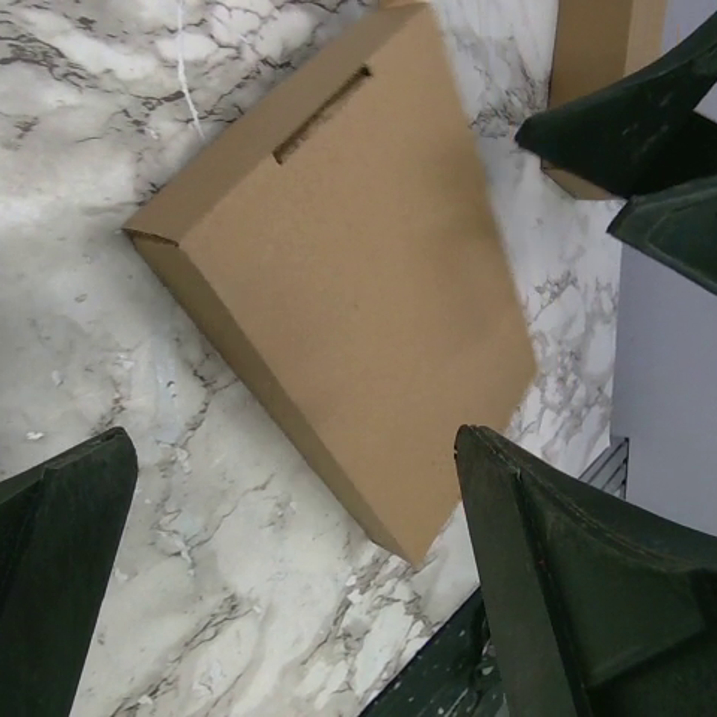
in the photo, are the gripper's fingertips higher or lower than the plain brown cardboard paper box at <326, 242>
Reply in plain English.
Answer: The gripper's fingertips are lower in the photo.
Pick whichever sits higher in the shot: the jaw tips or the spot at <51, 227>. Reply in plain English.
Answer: In the shot, the spot at <51, 227> appears higher than the jaw tips.
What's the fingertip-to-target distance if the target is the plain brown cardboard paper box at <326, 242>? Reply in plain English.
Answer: Straight-line range from the fingertips to the plain brown cardboard paper box at <326, 242>: 7.6 cm.
